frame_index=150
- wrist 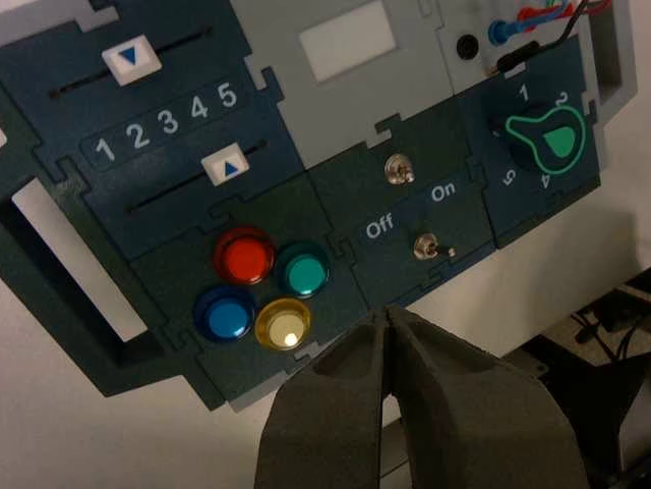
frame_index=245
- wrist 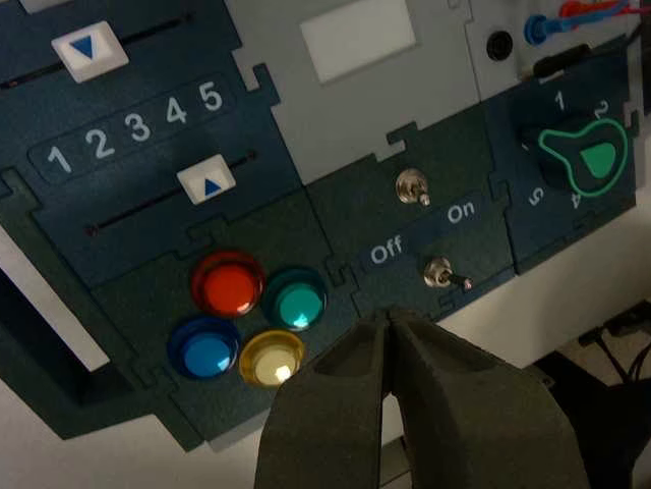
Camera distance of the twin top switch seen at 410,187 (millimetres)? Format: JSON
{"answer_mm": 214}
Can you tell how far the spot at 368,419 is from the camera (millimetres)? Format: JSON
{"answer_mm": 72}
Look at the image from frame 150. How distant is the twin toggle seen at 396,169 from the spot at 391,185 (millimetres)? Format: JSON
{"answer_mm": 11}
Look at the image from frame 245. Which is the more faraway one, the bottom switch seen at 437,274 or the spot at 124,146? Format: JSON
{"answer": "bottom switch seen at 437,274"}
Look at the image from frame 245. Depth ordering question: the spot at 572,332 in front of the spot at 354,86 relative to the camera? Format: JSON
{"answer": false}
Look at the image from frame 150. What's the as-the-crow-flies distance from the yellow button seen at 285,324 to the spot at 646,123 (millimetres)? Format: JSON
{"answer_mm": 424}
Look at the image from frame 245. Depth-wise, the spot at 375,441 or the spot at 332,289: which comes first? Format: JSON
{"answer": "spot at 375,441"}
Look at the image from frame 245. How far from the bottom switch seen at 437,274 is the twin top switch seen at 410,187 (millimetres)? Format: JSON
{"answer_mm": 53}
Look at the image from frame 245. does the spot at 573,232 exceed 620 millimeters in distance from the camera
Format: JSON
{"answer": false}
